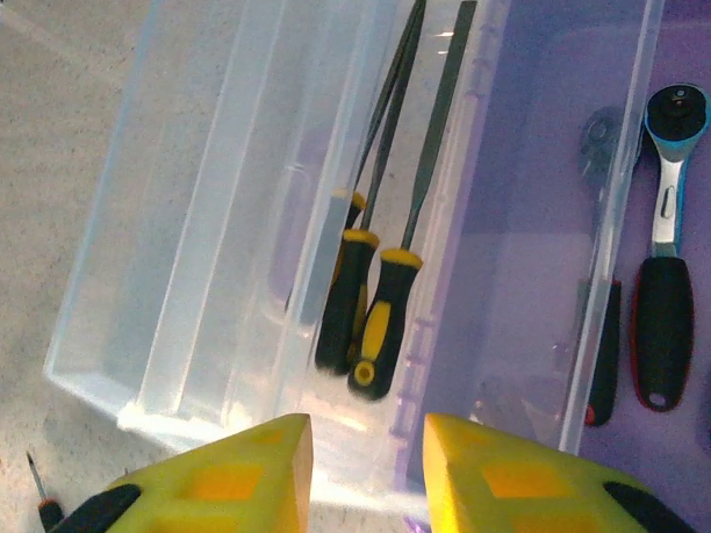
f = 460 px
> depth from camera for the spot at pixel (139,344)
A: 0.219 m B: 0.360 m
B
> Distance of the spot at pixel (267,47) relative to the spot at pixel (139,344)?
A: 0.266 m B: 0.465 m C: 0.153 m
A
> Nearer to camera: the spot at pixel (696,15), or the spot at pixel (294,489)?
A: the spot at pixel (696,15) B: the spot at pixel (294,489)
B
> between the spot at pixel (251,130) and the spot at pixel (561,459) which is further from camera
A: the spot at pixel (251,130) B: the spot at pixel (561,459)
A
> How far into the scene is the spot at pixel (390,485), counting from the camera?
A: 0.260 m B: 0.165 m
B
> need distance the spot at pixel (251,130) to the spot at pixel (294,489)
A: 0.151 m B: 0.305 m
A
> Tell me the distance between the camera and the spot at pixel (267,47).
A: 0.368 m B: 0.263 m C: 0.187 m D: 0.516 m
C
